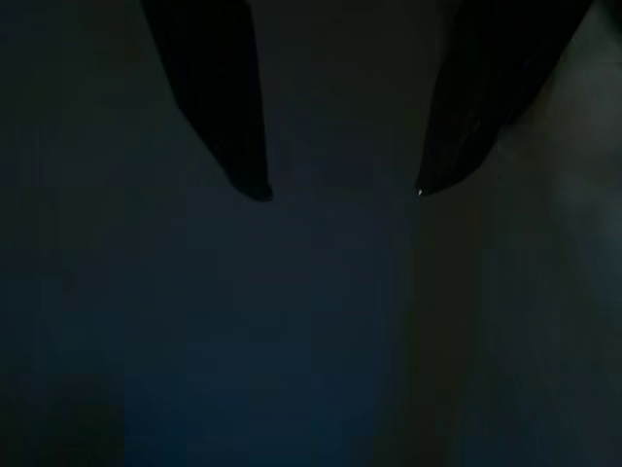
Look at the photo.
Operator: Depth of the surface at [461, 134] from the viewer? Reply in plain English.
Robot: I'd estimate 8.5 centimeters.
